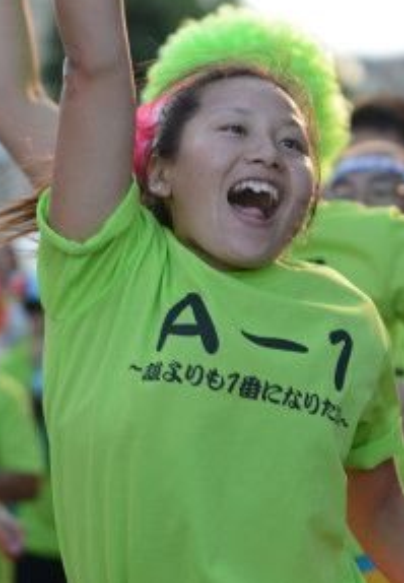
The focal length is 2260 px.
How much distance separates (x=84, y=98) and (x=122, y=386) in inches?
17.0

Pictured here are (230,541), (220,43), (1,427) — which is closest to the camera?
(230,541)

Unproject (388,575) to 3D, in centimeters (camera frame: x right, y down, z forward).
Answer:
(31, 48, 375)

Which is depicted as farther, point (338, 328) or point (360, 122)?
point (360, 122)

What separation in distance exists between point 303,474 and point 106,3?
755 millimetres

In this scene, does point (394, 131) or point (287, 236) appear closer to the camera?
point (287, 236)

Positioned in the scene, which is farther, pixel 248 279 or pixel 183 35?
pixel 183 35

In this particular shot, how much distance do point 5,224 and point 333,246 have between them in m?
1.18

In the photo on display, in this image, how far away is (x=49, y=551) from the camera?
8.32 m

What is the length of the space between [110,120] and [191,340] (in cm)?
35

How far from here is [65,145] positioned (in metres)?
3.38

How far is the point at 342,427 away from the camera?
3.44 m

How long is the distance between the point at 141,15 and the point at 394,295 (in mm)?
58262

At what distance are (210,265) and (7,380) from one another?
15.8ft

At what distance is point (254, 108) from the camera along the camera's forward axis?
11.6ft

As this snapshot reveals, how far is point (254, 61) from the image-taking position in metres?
3.77

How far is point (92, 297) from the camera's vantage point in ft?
11.2

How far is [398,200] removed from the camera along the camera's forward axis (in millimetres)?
5444

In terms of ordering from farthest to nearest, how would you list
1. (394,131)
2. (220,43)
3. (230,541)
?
(394,131)
(220,43)
(230,541)

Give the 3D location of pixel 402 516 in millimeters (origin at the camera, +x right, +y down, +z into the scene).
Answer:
(335, 375, 3743)

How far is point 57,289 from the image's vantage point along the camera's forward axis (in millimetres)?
3440

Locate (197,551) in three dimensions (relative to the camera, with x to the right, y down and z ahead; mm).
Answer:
(-6, 379, 3284)

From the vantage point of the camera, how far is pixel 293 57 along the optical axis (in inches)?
176
